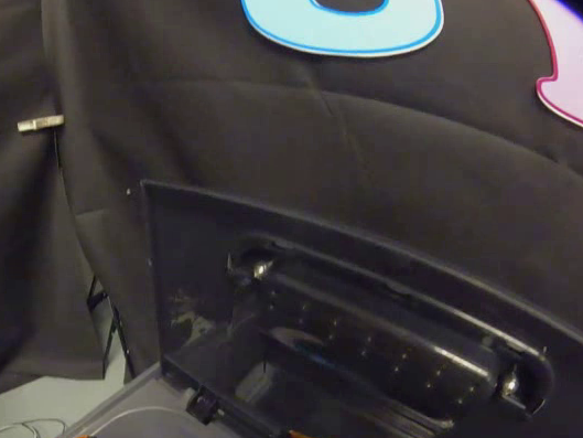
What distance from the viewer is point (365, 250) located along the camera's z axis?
0.16 meters

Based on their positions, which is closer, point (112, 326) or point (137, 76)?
point (137, 76)

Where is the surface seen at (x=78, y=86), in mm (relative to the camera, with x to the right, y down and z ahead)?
(-411, -355, 632)

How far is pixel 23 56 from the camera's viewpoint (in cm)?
55.9

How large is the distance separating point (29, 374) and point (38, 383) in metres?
0.06

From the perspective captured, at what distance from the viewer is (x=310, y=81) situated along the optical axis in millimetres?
457

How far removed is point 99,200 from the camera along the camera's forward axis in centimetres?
72.2

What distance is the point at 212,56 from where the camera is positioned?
507 millimetres

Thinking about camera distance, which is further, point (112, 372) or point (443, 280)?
point (112, 372)

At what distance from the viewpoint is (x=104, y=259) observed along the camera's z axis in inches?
30.02

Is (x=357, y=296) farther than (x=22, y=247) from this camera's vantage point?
No

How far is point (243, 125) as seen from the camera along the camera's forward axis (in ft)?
1.75

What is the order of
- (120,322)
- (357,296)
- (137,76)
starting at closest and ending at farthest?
(357,296) → (137,76) → (120,322)

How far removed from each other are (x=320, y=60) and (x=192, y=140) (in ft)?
0.89

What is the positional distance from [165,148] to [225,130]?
0.14m

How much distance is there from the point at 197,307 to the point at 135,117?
546 mm

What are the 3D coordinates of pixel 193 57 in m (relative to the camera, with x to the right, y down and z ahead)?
(-0.131, -0.307, 0.520)

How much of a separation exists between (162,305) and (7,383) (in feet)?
2.79

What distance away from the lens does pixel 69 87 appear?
2.070ft

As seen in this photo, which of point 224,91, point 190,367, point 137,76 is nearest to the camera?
point 190,367

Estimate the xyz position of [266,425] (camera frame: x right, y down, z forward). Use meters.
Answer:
(-0.010, 0.166, 0.219)

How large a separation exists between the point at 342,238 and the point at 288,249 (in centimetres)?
3.1

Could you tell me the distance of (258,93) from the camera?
0.50 metres
